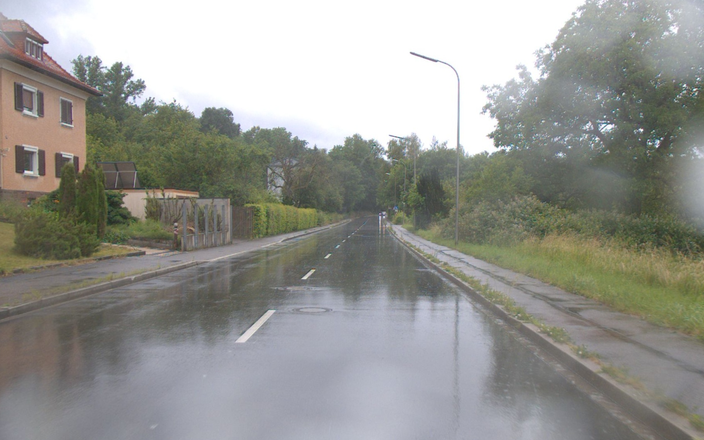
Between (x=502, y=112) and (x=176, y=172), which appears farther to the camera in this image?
(x=176, y=172)

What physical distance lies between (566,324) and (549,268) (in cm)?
734

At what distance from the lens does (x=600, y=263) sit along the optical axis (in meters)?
16.0

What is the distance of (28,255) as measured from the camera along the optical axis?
18.7 m

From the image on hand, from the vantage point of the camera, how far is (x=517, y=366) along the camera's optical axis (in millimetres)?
7055

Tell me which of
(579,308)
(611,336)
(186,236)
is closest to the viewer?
(611,336)

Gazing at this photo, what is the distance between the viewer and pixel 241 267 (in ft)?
147

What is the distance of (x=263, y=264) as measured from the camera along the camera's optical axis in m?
44.8

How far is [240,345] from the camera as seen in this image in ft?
26.9

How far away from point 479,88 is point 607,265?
26.2m

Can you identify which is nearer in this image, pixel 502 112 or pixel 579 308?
pixel 579 308

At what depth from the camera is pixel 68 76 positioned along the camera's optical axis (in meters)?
40.7

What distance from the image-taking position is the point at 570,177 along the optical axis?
37891mm

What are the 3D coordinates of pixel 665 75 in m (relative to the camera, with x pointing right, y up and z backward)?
(14.57, 6.37, -30.52)

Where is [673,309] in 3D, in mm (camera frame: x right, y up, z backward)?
(4397, -1163, -8976)

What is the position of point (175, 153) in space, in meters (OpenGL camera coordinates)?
(-11.99, 4.28, -45.80)

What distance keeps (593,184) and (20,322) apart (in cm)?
3046

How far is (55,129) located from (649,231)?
3179cm

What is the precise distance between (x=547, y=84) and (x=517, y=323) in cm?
3041

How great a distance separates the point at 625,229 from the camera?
31.9 metres

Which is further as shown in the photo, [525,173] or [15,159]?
[525,173]

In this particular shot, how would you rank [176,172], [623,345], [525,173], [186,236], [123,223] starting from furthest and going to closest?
[176,172], [525,173], [123,223], [186,236], [623,345]

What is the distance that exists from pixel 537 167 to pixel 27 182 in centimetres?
2720
